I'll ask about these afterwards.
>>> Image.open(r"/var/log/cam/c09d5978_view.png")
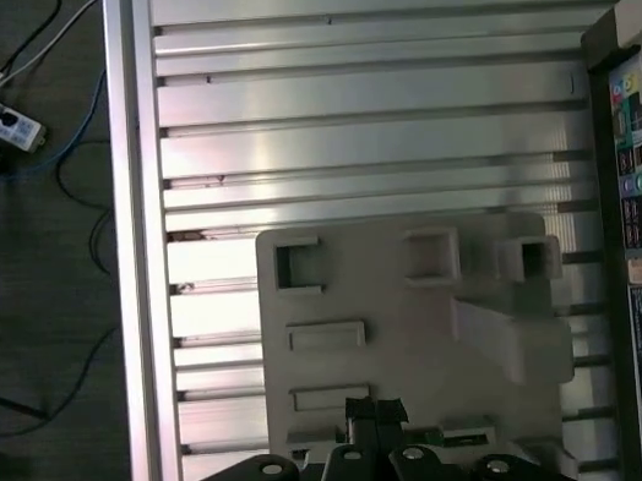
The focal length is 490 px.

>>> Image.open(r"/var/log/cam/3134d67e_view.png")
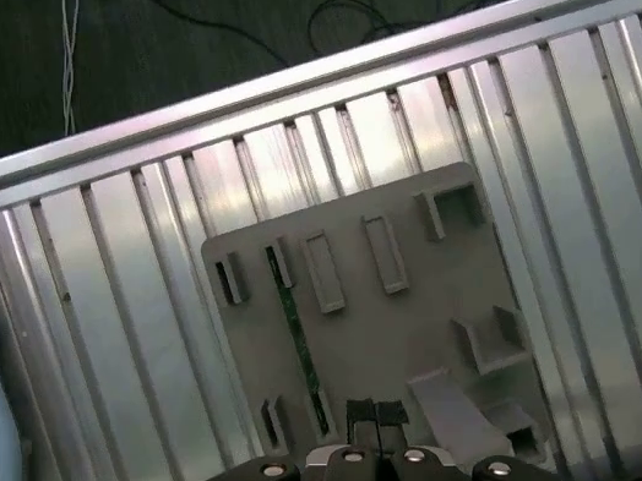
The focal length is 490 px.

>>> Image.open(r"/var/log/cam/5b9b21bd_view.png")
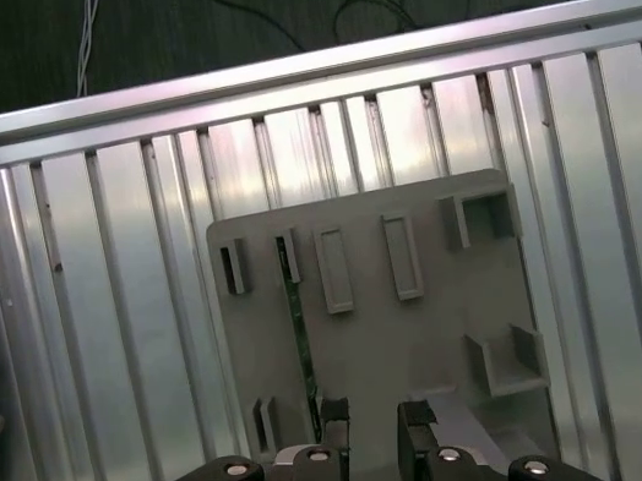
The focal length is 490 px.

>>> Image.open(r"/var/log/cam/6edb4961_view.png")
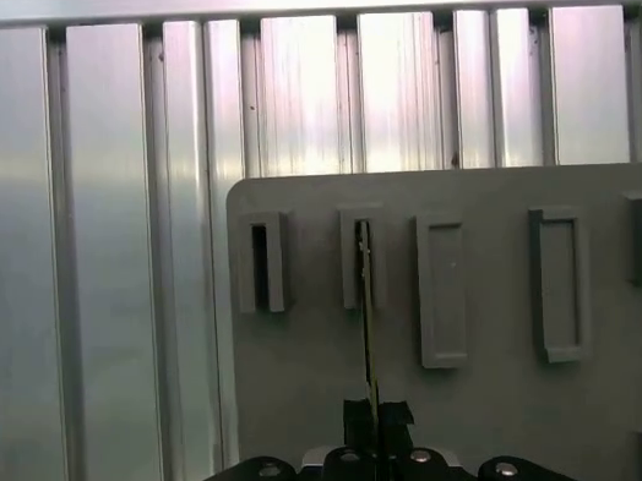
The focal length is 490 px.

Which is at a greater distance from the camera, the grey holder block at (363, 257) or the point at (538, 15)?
point at (538, 15)
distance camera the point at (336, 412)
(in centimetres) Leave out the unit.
19.3
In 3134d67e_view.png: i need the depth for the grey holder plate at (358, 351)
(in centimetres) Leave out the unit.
35.4
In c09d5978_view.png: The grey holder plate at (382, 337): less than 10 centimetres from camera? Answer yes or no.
No
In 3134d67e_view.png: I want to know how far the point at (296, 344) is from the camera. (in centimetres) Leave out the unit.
33.1
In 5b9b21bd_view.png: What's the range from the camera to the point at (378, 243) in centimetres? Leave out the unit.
32.9
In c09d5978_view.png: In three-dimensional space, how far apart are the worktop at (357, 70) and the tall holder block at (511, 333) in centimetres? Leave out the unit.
23.9
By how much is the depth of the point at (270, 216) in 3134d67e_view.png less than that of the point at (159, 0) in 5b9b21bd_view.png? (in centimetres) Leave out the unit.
82.7
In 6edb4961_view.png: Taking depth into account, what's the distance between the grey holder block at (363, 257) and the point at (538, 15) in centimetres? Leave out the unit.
13.0
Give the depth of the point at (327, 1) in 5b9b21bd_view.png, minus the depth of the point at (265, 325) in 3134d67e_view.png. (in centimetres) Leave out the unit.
81.2
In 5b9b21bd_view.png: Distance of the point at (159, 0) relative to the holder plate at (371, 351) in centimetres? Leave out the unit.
116.5
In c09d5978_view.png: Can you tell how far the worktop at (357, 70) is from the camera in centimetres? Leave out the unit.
37.3
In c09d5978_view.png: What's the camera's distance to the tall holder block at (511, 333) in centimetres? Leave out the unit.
22.3
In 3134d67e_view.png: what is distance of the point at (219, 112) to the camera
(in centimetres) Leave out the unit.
36.7
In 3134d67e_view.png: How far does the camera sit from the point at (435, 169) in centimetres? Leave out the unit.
35.2
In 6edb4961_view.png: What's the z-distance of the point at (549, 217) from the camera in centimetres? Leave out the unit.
17.8
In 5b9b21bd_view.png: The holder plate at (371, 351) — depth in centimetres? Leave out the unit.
33.1
